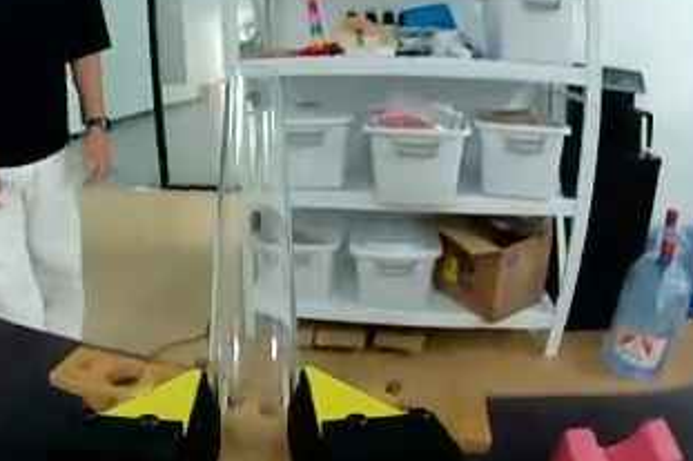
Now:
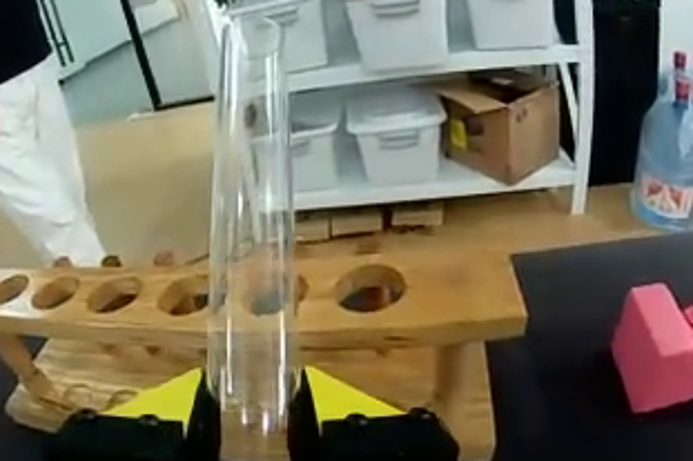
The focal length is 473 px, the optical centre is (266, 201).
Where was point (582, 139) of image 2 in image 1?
[566, 286]
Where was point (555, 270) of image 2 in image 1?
[516, 412]
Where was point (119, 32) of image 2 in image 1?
[143, 99]
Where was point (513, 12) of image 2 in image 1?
[522, 164]
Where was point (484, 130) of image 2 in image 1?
[475, 269]
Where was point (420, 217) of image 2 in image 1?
[401, 341]
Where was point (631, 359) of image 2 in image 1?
out of view
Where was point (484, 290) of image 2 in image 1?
[470, 422]
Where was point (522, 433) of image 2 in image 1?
out of view
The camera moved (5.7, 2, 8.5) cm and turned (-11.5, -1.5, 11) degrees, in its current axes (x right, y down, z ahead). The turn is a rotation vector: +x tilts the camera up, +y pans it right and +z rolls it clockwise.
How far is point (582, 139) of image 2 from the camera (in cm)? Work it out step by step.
Same point in image 1: (566, 286)
Lens distortion: too large to triangulate
Depth by eye ≈ 124.0 cm
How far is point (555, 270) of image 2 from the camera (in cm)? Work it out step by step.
Same point in image 1: (516, 412)
Lens distortion: too large to triangulate
Depth by eye ≈ 22.9 cm
